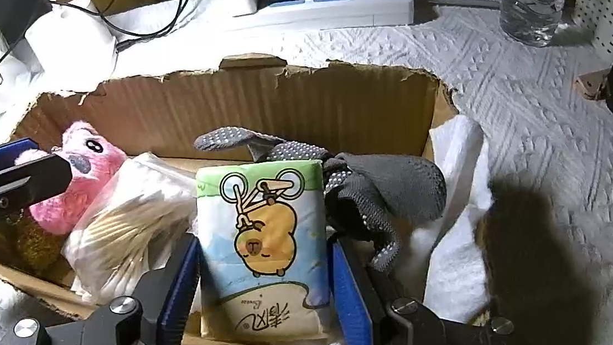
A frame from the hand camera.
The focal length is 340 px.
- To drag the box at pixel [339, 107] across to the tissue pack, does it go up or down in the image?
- down
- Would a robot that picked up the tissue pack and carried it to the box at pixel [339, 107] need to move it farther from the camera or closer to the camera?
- farther
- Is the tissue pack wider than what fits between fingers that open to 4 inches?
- no
